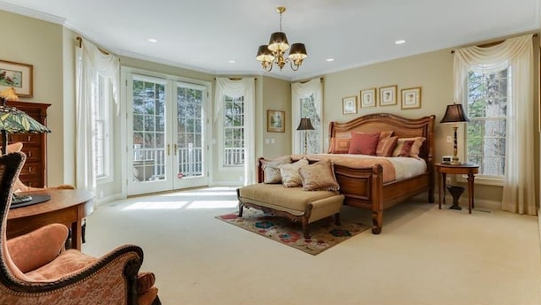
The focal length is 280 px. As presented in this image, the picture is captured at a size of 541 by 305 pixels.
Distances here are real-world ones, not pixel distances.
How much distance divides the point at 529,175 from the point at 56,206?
5421 mm

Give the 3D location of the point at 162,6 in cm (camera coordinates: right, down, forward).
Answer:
(-126, -170, 327)

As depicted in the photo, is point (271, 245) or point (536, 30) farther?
point (536, 30)

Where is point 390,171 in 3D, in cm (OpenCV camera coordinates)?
(154, 24, 360)

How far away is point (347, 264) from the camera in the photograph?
243cm

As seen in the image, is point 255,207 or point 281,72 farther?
point 281,72

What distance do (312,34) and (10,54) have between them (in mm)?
3884

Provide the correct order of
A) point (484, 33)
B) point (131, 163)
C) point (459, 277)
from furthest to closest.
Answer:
point (131, 163) → point (484, 33) → point (459, 277)

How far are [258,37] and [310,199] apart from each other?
2.62 meters

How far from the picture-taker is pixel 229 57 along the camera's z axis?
17.4 feet

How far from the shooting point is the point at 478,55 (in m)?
4.28

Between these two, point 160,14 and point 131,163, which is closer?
point 160,14

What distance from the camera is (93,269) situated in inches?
45.8

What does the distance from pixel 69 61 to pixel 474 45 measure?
19.8 ft

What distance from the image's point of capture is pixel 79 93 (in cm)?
405

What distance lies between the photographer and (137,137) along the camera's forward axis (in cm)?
537

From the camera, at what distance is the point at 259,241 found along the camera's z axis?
9.87ft

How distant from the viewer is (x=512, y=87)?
4045 millimetres

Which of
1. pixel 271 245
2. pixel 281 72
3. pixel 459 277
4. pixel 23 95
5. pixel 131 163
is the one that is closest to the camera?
pixel 459 277

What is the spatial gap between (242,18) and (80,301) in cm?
338

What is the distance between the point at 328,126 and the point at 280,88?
156cm

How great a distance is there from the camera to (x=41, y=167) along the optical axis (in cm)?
341

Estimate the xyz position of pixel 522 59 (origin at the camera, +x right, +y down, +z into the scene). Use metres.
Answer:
(3.55, -1.31, 3.94)
